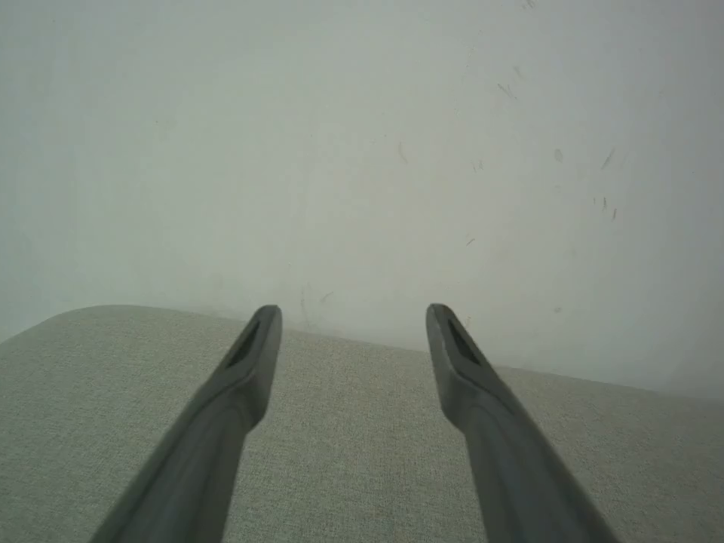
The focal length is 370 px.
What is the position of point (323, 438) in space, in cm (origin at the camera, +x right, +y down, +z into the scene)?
(-3.0, 13.1, 29.4)

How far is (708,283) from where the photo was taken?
50.8cm

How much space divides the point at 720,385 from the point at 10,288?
1.228 m

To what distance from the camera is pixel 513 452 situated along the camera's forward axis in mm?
61

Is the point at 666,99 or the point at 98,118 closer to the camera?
the point at 666,99

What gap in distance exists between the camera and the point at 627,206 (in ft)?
1.588

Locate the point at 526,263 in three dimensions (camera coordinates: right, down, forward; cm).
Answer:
(23.6, -1.1, 53.0)

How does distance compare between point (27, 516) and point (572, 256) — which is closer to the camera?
point (27, 516)

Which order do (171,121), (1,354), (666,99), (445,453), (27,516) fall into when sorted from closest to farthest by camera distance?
1. (27,516)
2. (445,453)
3. (1,354)
4. (666,99)
5. (171,121)

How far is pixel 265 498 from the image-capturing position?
24.2 centimetres

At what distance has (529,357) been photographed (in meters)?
0.585

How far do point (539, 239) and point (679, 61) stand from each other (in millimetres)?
265

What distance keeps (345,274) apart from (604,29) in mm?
454

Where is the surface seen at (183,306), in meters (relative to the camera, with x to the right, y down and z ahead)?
(-0.300, 0.059, 0.629)

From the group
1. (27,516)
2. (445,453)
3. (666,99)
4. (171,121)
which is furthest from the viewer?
(171,121)

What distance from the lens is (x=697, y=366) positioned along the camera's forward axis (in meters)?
0.558

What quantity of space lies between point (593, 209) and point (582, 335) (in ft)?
0.644

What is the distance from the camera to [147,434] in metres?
0.283

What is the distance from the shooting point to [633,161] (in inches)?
18.20

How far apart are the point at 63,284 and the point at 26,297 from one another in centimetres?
9.6

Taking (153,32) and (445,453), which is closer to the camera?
(445,453)

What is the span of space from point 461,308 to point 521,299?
8.8cm

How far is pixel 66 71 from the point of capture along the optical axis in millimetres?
513
